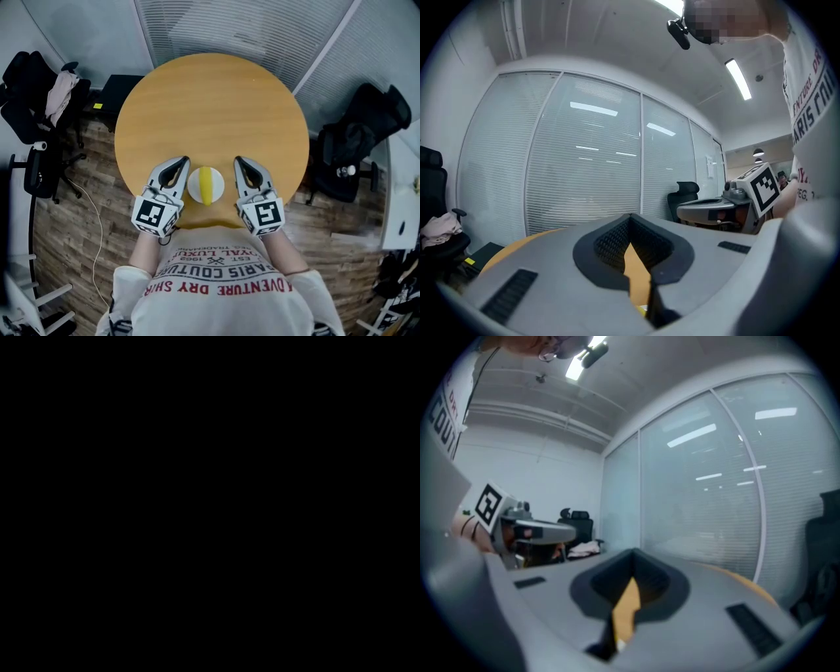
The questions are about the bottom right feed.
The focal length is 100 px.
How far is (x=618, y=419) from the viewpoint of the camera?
1.887 m

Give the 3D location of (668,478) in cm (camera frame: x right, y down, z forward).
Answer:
(35.0, -22.0, 90.2)

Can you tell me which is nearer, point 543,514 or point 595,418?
point 543,514

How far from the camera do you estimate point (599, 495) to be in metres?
2.044

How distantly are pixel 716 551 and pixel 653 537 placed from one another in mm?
579

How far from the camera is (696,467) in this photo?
2.313 feet

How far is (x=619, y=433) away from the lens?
1.735m

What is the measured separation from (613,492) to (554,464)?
1329 mm

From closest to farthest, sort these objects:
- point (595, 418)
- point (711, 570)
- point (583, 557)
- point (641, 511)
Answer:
point (711, 570)
point (641, 511)
point (583, 557)
point (595, 418)

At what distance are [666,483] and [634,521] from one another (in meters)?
0.596

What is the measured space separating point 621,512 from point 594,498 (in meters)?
0.916

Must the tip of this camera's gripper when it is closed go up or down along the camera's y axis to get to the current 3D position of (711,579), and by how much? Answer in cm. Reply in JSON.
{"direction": "down", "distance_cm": 37.0}

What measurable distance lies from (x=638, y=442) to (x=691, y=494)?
1.062 m

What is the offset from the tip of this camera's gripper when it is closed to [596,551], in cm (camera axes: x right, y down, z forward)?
(-56.0, 74.9, 135.9)

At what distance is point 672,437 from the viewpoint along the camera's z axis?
88.3 centimetres

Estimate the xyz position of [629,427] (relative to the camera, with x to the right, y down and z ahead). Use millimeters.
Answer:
(-36, -1291, 1489)

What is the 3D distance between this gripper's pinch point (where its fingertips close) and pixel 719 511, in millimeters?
766

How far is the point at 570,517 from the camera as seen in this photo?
1608mm

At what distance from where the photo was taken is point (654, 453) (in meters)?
1.064

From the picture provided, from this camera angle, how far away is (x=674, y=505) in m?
0.830

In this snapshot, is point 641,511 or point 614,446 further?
point 614,446

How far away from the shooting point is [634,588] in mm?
386

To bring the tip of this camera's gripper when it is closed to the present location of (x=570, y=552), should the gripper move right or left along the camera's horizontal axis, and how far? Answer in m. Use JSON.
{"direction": "left", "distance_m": 0.932}

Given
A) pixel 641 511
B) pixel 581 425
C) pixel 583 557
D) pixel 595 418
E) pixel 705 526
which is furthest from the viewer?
pixel 595 418

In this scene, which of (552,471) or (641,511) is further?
(552,471)

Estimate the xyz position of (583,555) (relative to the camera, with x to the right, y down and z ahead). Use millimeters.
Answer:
(-722, 811, 1299)

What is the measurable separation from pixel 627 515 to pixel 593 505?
100.3 cm
